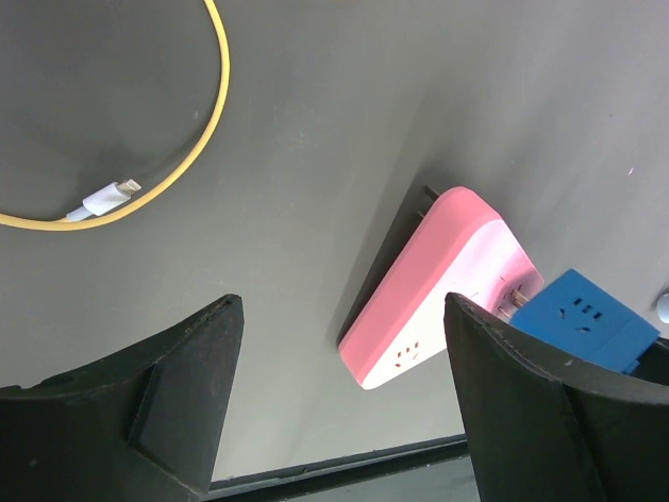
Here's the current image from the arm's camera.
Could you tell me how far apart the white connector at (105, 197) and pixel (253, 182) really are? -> It's about 6.0 centimetres.
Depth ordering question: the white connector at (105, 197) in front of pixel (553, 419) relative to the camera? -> no
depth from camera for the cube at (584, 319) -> The camera is 23.2 centimetres from the cube at (584, 319).
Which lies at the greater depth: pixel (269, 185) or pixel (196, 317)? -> That would be pixel (269, 185).
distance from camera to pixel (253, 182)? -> That's 18.8 centimetres.
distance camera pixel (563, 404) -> Maybe 6.7 centimetres.
